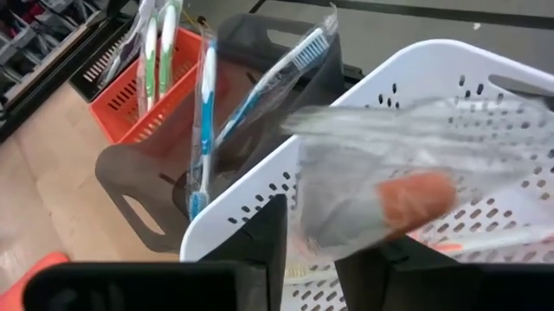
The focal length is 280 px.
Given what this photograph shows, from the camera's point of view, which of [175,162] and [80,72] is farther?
[80,72]

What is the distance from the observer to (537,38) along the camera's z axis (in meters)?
1.121

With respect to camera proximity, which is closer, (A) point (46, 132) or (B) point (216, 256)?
(B) point (216, 256)

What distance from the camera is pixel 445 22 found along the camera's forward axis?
134.4 centimetres

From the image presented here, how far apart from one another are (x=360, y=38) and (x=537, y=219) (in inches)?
60.65

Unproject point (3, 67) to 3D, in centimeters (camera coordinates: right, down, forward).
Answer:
(-163.1, -52.9, 165.0)

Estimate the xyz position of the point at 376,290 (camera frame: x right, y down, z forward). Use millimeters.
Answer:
(23, 31, 64)

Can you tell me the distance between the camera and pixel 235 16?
10.35 inches

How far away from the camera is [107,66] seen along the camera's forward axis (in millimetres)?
406

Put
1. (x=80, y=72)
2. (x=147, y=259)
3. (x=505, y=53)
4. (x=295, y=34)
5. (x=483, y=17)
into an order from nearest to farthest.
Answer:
(x=295, y=34), (x=147, y=259), (x=80, y=72), (x=505, y=53), (x=483, y=17)

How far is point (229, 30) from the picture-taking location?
0.267 m

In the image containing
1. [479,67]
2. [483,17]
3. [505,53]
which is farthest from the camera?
[483,17]

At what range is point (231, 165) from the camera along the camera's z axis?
0.267m

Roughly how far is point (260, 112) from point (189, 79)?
10.7 cm

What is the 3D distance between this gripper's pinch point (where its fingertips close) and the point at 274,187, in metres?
0.065

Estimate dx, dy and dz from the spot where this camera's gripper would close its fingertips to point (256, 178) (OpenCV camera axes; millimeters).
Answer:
(-23, -6, 53)

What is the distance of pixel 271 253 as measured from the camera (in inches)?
2.43

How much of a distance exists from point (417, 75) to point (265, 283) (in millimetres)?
157

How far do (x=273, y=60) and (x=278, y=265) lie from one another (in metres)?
0.238

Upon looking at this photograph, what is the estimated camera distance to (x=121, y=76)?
13.74 inches

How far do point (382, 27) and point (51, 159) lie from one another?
5.127 ft

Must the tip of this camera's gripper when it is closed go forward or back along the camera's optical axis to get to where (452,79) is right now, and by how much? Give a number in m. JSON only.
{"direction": "forward", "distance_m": 0.049}

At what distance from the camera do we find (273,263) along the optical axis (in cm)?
6.4

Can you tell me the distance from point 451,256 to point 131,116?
0.382 metres

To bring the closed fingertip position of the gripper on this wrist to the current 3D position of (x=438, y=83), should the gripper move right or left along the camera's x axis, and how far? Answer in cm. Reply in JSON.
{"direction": "right", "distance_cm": 8.4}

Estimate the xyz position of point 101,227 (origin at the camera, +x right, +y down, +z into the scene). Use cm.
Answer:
(-19.9, 8.0, 31.3)

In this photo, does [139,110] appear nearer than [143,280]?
No
